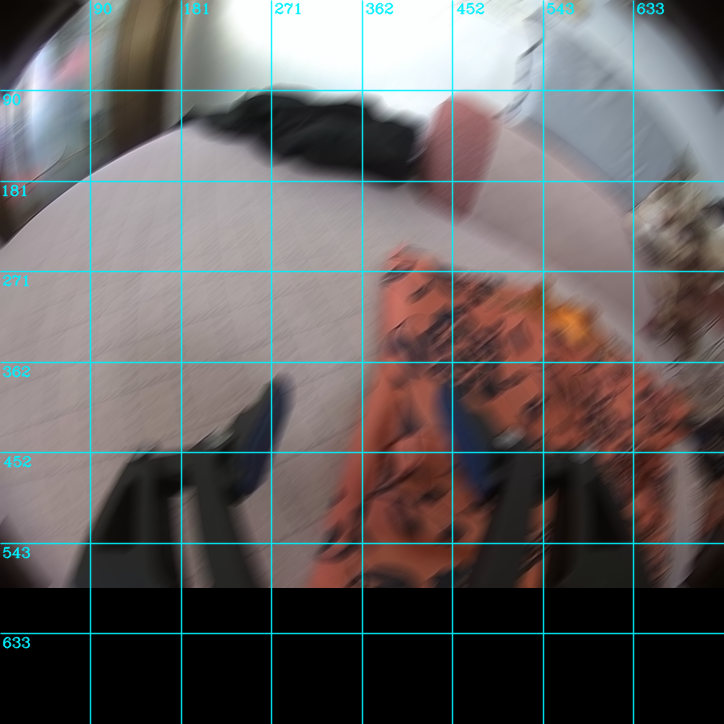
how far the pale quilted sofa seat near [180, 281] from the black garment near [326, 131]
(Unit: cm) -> Roughly 28.1 cm in a straight line.
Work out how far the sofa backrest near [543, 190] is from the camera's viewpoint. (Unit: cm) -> It's 39.5 cm away.
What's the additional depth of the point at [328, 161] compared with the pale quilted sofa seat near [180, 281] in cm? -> It's 16.3 cm farther away.
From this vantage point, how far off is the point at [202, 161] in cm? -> I'd say 31.3 cm.
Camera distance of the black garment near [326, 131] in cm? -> About 32.4 cm from the camera.
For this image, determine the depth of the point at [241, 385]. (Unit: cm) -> 14.7 cm from the camera.
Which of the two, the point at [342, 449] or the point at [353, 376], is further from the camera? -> The point at [353, 376].
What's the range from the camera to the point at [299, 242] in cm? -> Roughly 25.1 cm from the viewpoint.
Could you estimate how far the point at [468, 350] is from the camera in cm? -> I'd say 18.7 cm.
